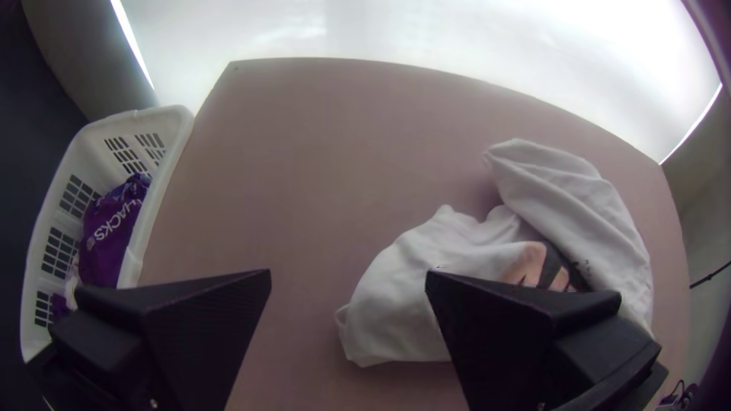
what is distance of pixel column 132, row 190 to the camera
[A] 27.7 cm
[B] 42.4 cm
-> B
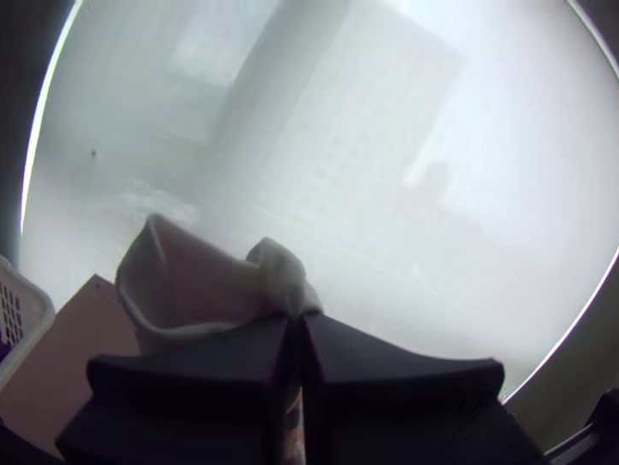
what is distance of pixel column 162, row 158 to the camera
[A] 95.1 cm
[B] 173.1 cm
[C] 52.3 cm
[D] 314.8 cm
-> C
